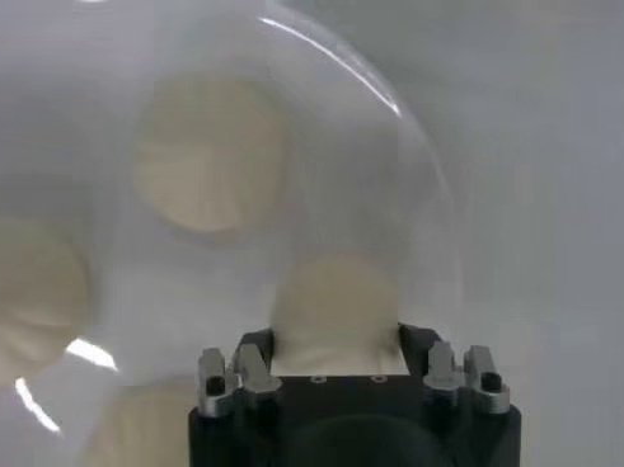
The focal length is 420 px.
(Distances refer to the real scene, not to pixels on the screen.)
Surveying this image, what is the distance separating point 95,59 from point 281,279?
0.15 m

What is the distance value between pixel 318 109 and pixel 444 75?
0.09 m

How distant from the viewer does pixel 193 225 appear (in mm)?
233

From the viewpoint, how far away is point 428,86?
266 mm

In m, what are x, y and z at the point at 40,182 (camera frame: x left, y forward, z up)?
(0.138, 0.214, 0.026)

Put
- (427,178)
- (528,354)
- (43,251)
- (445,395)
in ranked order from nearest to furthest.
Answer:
(445,395) < (43,251) < (427,178) < (528,354)

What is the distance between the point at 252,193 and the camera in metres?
0.24

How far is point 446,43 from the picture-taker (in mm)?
268

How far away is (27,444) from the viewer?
217mm

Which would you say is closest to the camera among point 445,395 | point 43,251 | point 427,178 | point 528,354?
point 445,395

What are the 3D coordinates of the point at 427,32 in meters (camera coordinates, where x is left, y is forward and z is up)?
(-0.073, 0.264, 0.127)

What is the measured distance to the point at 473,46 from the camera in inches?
10.71

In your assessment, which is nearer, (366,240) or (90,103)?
(90,103)

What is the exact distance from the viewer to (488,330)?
11.19 inches

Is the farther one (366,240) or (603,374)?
(603,374)

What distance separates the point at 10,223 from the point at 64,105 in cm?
6.5

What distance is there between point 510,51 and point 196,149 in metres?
0.22

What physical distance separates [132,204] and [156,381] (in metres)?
0.10

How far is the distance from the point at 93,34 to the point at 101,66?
0.01 metres

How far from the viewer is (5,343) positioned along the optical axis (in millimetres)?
234

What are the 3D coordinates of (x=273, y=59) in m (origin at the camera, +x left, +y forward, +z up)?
(0.021, 0.230, 0.095)

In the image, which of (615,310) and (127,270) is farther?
(615,310)

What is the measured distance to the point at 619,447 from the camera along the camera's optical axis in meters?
0.32
